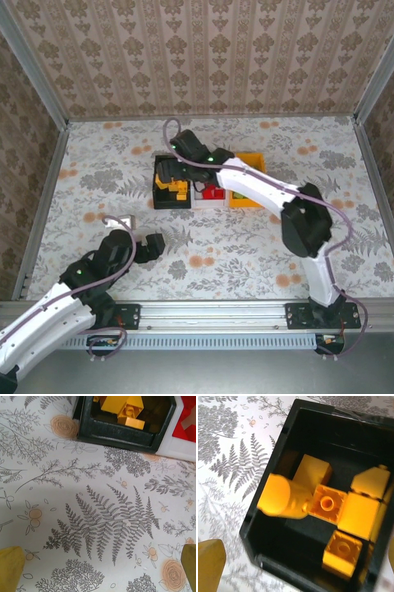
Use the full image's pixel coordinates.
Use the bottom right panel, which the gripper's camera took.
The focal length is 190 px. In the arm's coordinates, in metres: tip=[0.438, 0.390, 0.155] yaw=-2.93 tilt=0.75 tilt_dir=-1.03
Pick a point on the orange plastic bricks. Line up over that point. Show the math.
Orange plastic bricks: at (328, 502)
Spot straight below the gripper: (339, 535)
Offset right in the picture ≈ -0.006 m
Offset up in the picture ≈ 0.034 m
Picture right, in the arm's axes = (cos(yaw), sin(yaw)) = (cos(-2.93), sin(-2.93)) = (-0.978, -0.210)
Picture up, in the arm's axes = (-sin(yaw), cos(yaw)) = (0.210, -0.978)
Move = offset right × picture right + offset up × picture up = -0.006 × (-0.978, -0.210) + 0.034 × (0.210, -0.978) = (0.013, -0.032) m
Target = tip + move = (0.438, 0.390) + (0.013, -0.032) = (0.451, 0.358) m
Length of the move = √(0.013² + (-0.032)²) = 0.035 m
Lined up before moving (within 0.02 m)? 0.035 ≥ 0.02, so no
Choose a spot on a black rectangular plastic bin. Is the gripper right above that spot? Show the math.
Black rectangular plastic bin: at (342, 437)
Spot straight below the gripper: (339, 535)
Offset right in the picture ≈ 0.013 m
Offset up in the picture ≈ 0.106 m
Picture right, in the arm's axes = (cos(yaw), sin(yaw)) = (cos(-2.93), sin(-2.93)) = (-0.978, -0.210)
Picture up, in the arm's axes = (-sin(yaw), cos(yaw)) = (0.210, -0.978)
Move = offset right × picture right + offset up × picture up = 0.013 × (-0.978, -0.210) + 0.106 × (0.210, -0.978) = (0.010, -0.106) m
Target = tip + move = (0.438, 0.390) + (0.010, -0.106) = (0.448, 0.284) m
Length of the move = √(0.010² + (-0.106)²) = 0.106 m
Lined up (within 0.02 m)? 0.106 ≥ 0.02, so no
